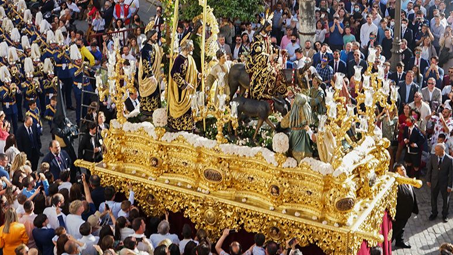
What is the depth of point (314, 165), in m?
9.492
